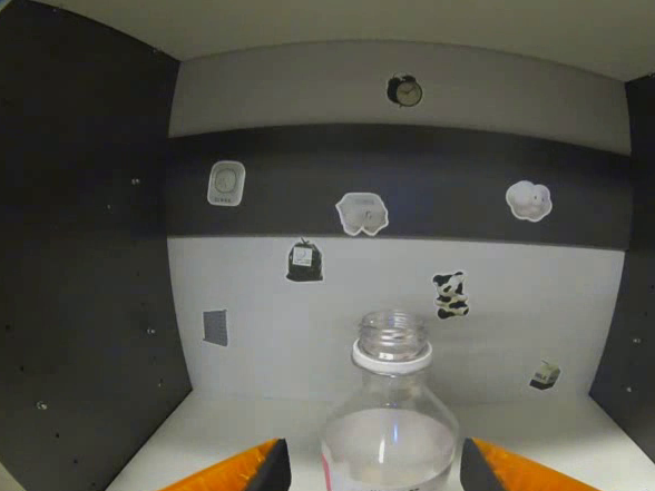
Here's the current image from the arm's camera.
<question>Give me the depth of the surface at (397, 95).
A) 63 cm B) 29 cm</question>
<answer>B) 29 cm</answer>
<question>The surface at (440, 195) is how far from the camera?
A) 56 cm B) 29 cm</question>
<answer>B) 29 cm</answer>
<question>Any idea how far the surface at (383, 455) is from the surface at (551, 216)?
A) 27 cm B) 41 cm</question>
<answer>A) 27 cm</answer>
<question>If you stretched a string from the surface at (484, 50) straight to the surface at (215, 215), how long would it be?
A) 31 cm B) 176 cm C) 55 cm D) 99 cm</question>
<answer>A) 31 cm</answer>
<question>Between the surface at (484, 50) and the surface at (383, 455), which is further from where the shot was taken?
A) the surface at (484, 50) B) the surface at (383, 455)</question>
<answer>A) the surface at (484, 50)</answer>
